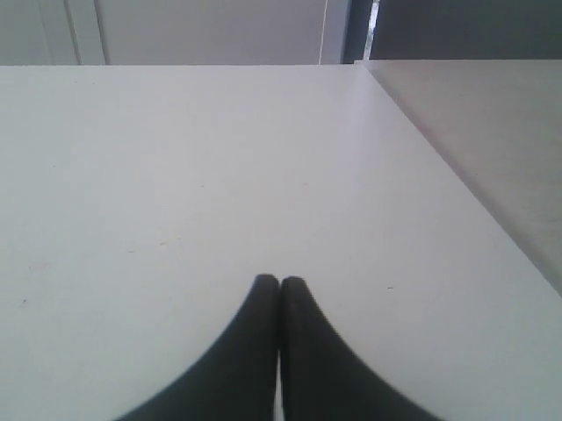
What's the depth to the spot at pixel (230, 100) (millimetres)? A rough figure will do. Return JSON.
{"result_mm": 588}

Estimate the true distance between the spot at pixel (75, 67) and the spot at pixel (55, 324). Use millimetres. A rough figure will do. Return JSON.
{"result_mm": 487}

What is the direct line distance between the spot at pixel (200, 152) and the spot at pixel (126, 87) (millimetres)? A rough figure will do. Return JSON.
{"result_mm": 212}

